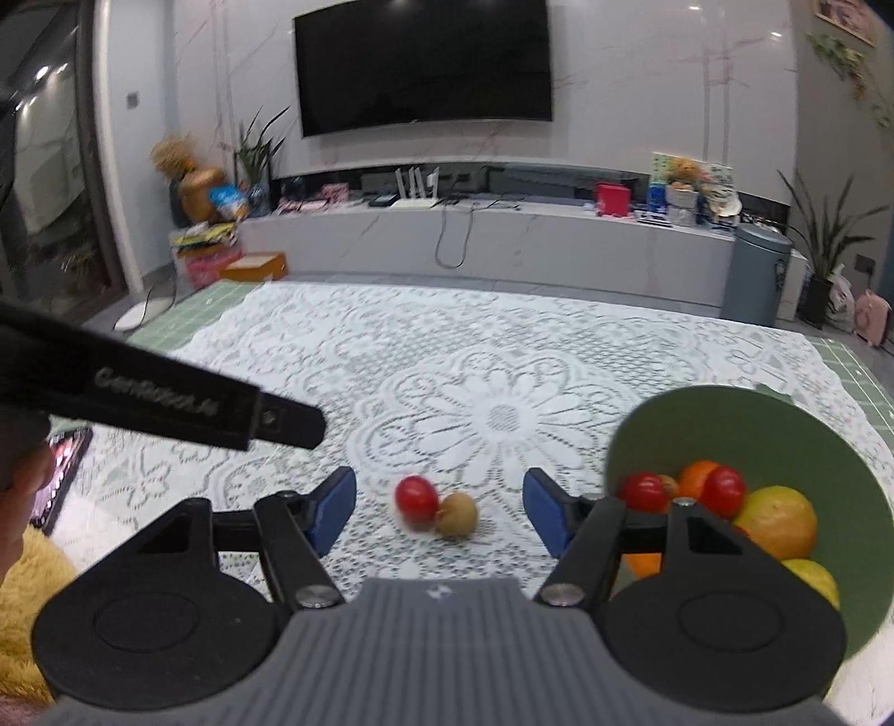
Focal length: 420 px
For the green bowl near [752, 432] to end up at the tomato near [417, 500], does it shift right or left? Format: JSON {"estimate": "left"}
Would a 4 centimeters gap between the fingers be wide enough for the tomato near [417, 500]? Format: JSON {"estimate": true}
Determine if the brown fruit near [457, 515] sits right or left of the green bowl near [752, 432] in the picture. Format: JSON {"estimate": "left"}
